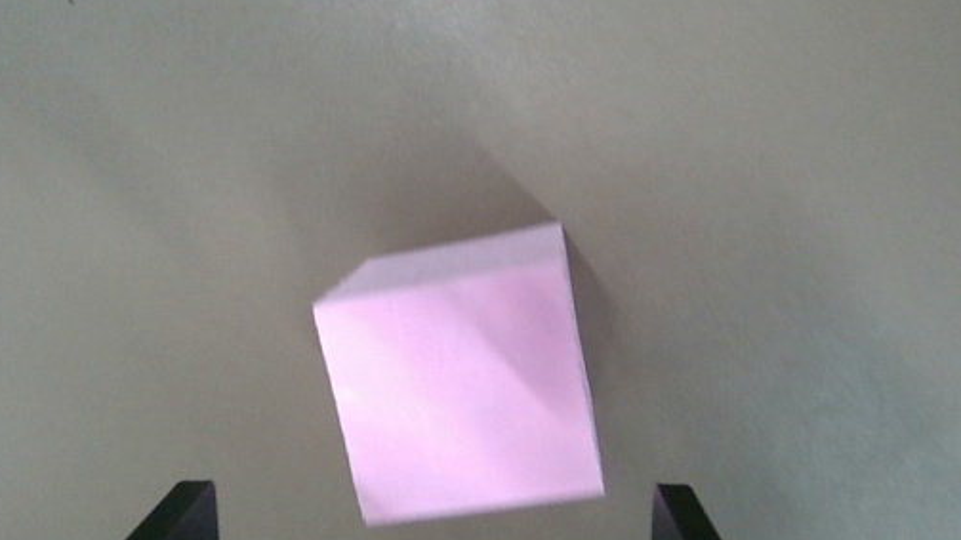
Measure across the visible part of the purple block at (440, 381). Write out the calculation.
True size ≈ 6.3 cm
Opposite edges: (336, 399), (582, 358)
Size in pixels = sqrt((582 - 336)^2 + (399 - 358)^2) = 249 px
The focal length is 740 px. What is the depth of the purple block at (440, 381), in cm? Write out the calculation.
Distance = focal length * true size / size in pixels = 740 * 6.3 / 249 = 18.7 cm
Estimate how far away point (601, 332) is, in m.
0.239
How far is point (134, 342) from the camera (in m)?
0.253
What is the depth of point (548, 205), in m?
0.233
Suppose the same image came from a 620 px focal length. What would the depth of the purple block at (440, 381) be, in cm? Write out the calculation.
Distance = focal length * true size / size in pixels = 620 * 6.3 / 249 = 15.7 cm
